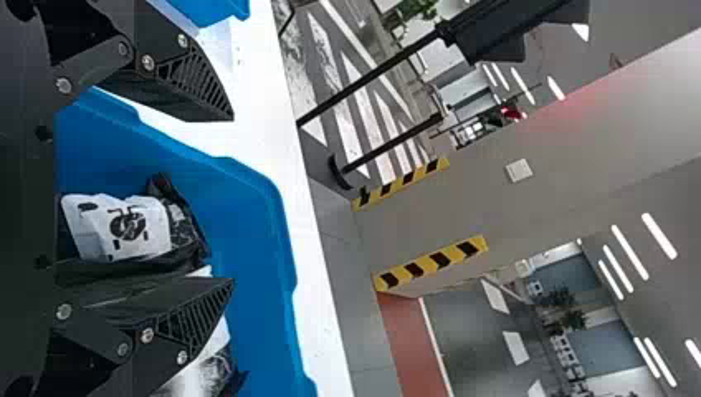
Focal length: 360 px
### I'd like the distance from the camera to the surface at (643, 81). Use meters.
2.032 m

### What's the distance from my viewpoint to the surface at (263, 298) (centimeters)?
34.1 cm

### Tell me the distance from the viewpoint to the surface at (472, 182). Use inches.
93.0 in

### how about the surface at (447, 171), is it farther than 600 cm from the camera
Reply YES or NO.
NO

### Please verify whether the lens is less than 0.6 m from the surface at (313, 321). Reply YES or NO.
YES

